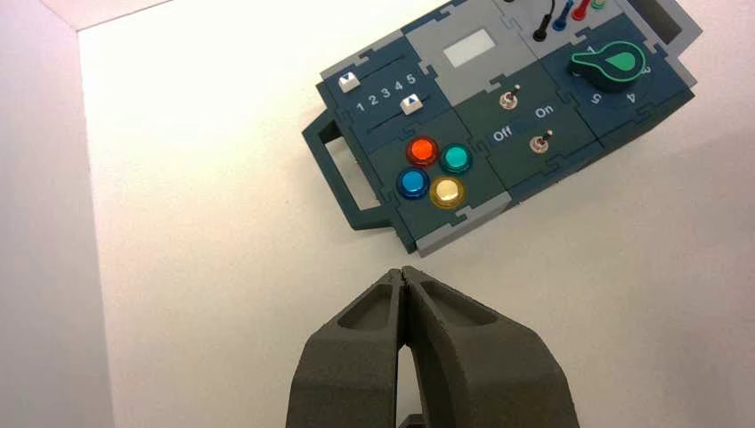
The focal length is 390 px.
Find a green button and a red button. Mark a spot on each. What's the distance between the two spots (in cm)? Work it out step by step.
Green button: at (457, 159), depth ≈ 36.2 cm
Red button: at (422, 152), depth ≈ 36.8 cm
Difference across the image ≈ 3.3 cm
Depth difference = 36.8 - 36.2 = 0.6 cm
Distance = √(difference across the image² + depth difference²) = √(3.3² + 0.6²) = 3.4 cm
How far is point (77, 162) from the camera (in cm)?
50.4
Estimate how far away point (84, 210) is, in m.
0.495
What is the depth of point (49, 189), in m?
0.454
